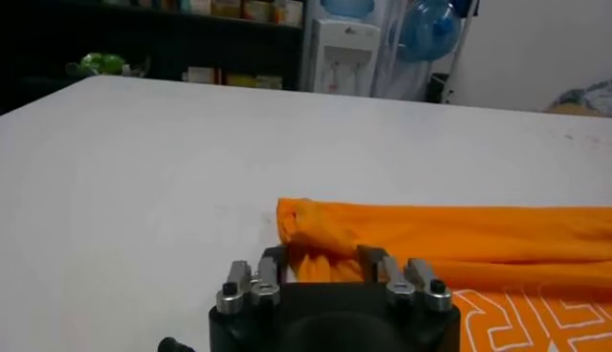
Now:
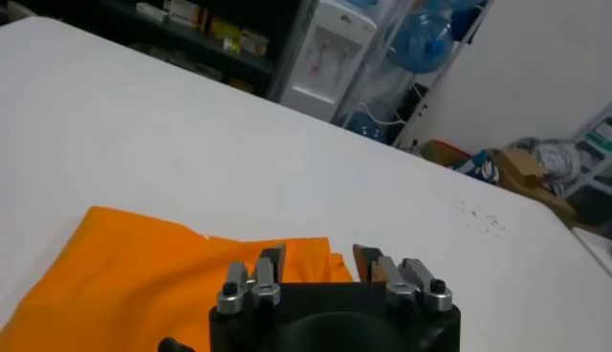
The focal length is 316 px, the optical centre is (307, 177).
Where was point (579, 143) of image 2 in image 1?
out of view
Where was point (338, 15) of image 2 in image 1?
[342, 30]
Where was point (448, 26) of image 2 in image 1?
[449, 5]
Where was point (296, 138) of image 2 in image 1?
[356, 113]
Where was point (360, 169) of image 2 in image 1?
[431, 124]
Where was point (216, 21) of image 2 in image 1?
[230, 77]
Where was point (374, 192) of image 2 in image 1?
[456, 138]
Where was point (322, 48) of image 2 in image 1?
[335, 65]
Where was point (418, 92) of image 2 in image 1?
[439, 79]
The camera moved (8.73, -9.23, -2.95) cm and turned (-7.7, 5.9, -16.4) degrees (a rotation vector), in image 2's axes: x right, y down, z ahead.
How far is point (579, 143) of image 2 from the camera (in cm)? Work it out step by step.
Same point in image 1: out of view, so can't triangulate
Depth by eye ~ 212.0 cm
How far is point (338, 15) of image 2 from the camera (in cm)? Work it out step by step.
Same point in image 1: (342, 30)
Lens distortion: small
Without the rotation = (342, 30) rotated by (7.7, -5.9, 16.4) degrees = (360, -10)
Disparity in y = -10 - 15 = -25 px
Pixels from centre = -10 - 177 = -187 px
Depth = (focal length * move down - pixels from centre * move ahead) / disparity = (316 * (-9.23) - (-187) * (-2.95)) / (-25) = (-2916.68 - 551.65) / (-25) = -3468.33 / (-25) = 138.7 cm
